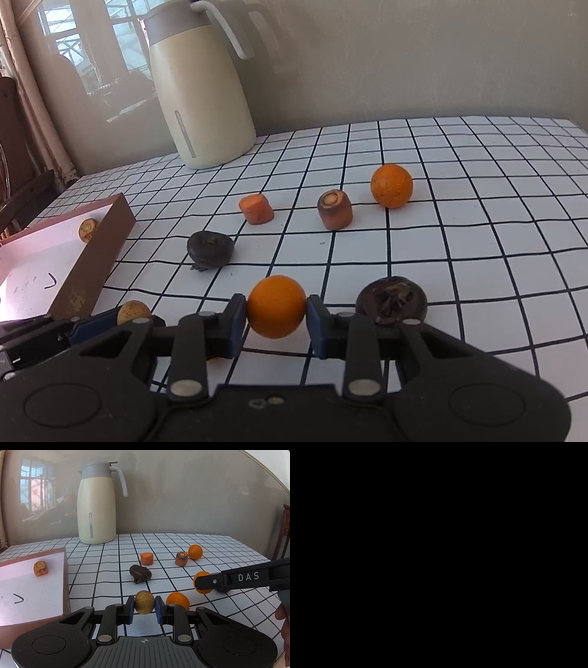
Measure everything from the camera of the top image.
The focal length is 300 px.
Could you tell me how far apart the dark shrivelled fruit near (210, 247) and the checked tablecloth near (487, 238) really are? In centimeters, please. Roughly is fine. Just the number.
23
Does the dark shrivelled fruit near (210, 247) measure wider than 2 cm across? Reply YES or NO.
YES.
